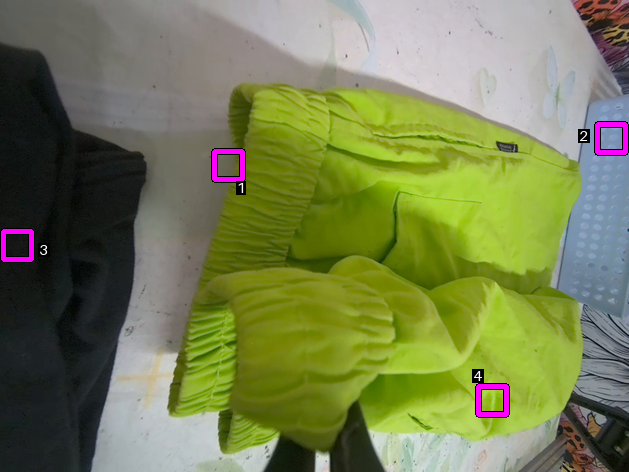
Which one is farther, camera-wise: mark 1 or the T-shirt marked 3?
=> Mark 1 sits farther back.
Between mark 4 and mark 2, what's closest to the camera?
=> Looks like mark 4.
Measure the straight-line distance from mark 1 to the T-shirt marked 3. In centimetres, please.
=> About 9.1 centimeters apart.
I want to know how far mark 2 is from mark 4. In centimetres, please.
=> They're about 45.3 centimeters apart.
